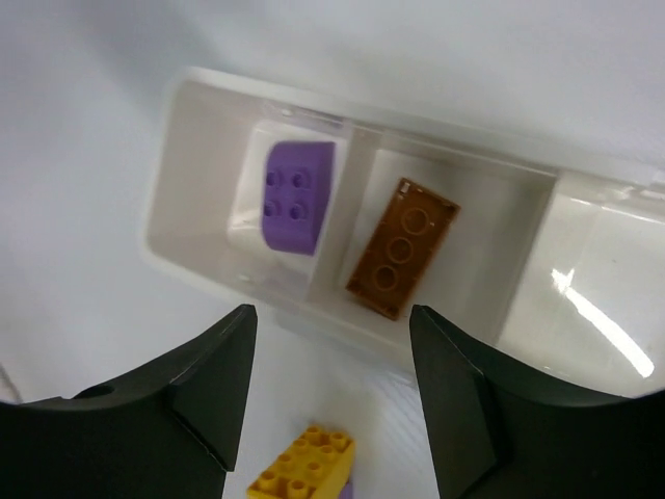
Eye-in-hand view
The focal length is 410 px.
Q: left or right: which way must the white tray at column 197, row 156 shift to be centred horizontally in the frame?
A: right
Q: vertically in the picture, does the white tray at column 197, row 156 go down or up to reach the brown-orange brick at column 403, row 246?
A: down
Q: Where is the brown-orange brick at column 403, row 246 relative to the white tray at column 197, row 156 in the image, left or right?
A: right
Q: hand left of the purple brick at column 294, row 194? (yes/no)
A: no
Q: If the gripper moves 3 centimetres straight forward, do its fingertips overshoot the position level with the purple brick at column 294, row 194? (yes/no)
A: no
